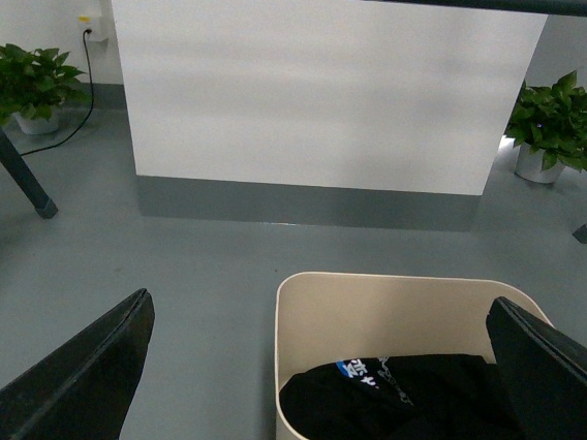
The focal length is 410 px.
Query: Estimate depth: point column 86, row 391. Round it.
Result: 7 cm.
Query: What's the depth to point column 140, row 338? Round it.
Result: Close to 9 cm.
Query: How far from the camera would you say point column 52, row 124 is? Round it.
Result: 149 cm or so.
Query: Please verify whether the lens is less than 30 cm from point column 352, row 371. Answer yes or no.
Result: No.
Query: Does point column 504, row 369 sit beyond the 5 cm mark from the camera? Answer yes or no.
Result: Yes.
